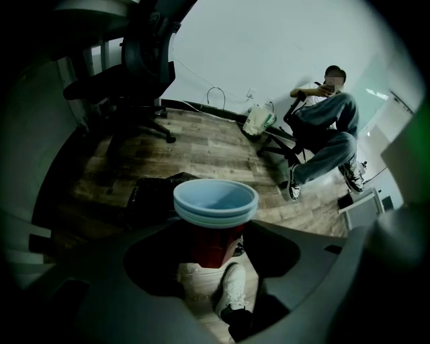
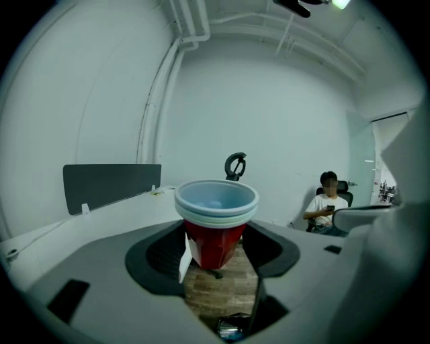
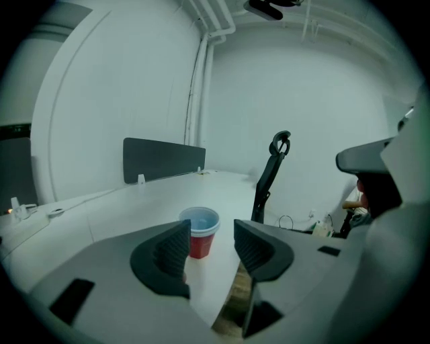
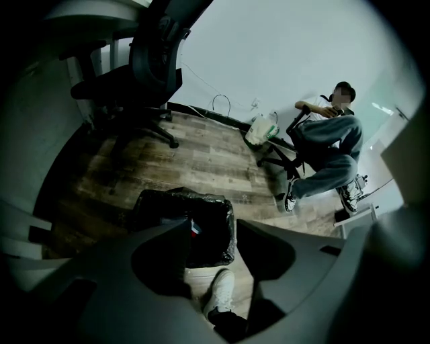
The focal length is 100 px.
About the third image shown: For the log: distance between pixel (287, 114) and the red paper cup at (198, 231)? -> around 1356 millimetres
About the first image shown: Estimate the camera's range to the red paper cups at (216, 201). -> around 100 millimetres
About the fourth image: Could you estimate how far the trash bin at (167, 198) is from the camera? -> around 262 millimetres
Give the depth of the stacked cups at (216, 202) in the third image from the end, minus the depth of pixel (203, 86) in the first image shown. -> -689 millimetres
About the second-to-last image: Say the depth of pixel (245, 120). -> around 1069 millimetres
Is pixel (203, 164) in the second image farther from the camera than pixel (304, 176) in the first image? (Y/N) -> Y
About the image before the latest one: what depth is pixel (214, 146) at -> around 1216 millimetres
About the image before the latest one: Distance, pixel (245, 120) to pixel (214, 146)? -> around 472 millimetres
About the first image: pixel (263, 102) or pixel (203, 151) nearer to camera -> pixel (203, 151)
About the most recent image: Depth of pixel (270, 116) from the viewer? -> around 1027 millimetres
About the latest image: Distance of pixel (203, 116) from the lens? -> around 1021 millimetres
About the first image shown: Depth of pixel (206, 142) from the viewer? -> around 790 millimetres
